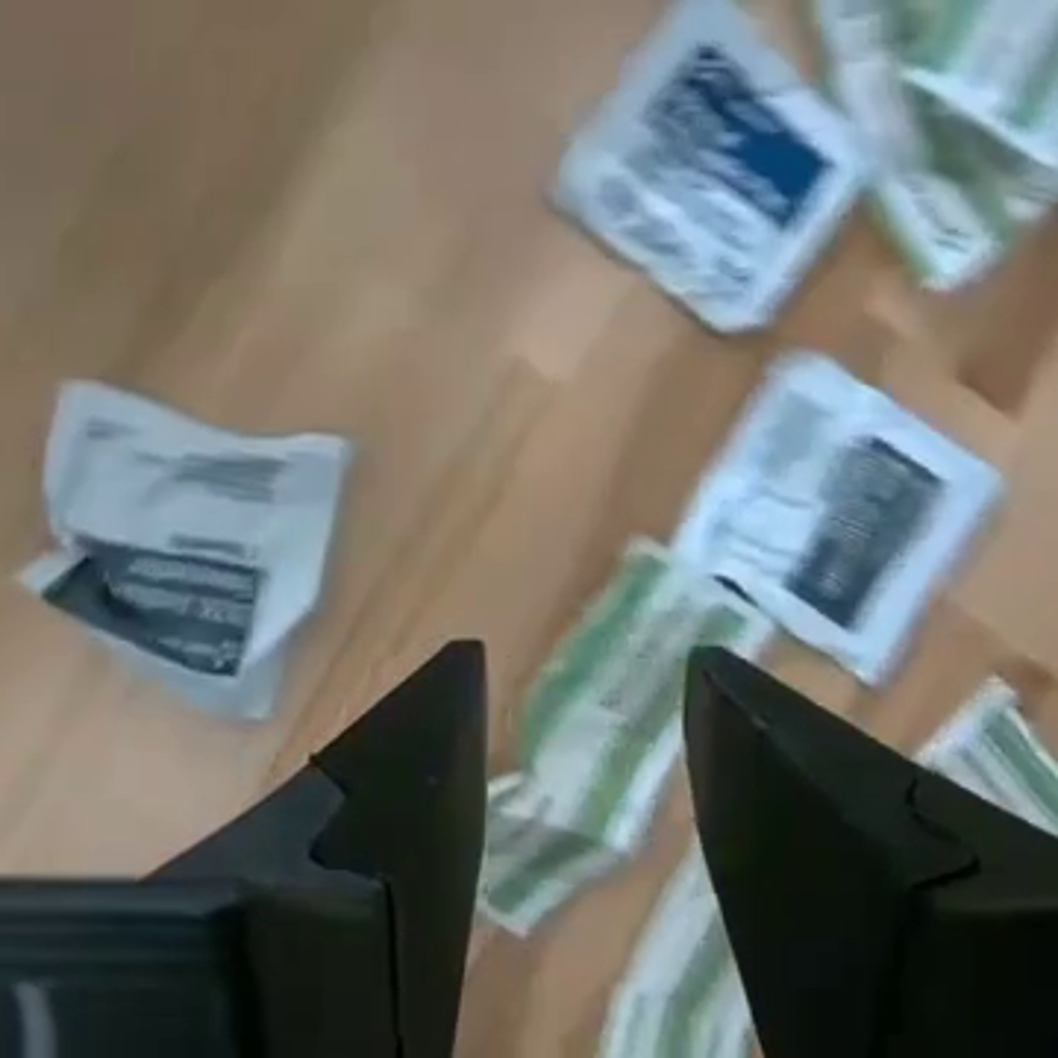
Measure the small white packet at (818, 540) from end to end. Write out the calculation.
True size ≈ 5.0 cm
Edges: (770, 614), (903, 410)
Size in pixels = √((903 - 770)² + (614 - 410)²) = 244 px
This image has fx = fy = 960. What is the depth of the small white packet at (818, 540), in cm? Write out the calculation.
Depth = focal length · true size / size in pixels = 960 · 5.0 / 244 = 19.7 cm
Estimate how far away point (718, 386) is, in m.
0.18
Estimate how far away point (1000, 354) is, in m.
0.20
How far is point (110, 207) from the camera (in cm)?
16.0
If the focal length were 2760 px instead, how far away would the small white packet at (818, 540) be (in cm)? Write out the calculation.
Depth = focal length · true size / size in pixels = 2760 · 5.0 / 244 = 56.6 cm
